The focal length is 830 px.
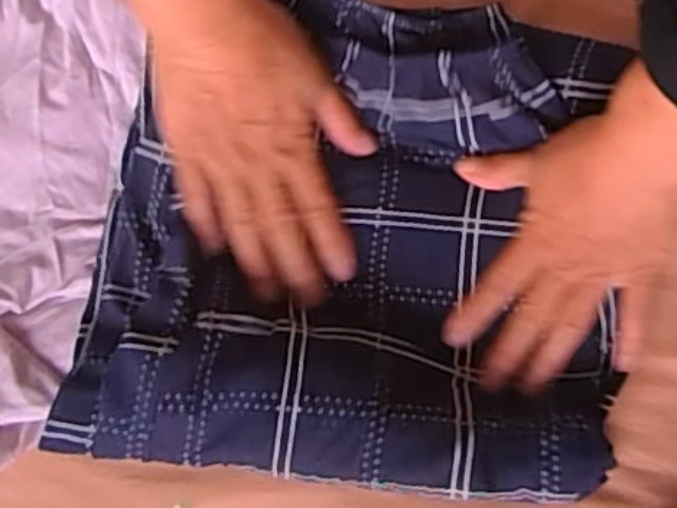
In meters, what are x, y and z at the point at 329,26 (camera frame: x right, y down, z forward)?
(-0.004, -0.123, 0.451)

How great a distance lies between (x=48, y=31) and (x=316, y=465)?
0.291 m

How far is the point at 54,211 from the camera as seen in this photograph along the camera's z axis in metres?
0.484

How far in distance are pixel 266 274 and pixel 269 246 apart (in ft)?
0.053

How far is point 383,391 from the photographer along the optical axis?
1.354ft

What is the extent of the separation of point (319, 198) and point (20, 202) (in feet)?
0.566

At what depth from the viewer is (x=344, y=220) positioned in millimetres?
456

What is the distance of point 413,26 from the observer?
447mm

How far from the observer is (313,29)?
0.450 meters

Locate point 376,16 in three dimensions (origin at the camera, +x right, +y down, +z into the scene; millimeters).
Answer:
(20, -128, 448)

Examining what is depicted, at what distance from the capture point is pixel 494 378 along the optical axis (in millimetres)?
443

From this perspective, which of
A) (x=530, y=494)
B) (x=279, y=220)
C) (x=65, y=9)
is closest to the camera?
(x=530, y=494)

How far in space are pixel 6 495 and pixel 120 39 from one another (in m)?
0.258

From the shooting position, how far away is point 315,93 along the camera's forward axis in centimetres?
44.2

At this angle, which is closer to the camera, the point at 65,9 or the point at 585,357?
the point at 585,357

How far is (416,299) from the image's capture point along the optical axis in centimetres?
45.1

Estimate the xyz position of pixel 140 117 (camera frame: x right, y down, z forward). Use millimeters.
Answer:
(-108, -75, 468)

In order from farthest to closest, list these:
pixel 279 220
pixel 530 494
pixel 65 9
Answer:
1. pixel 65 9
2. pixel 279 220
3. pixel 530 494

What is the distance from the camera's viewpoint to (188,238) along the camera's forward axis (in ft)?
1.437

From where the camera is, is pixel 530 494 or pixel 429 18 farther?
pixel 429 18

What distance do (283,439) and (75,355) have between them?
0.127 metres

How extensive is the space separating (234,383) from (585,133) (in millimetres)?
206

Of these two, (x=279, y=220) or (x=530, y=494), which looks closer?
(x=530, y=494)
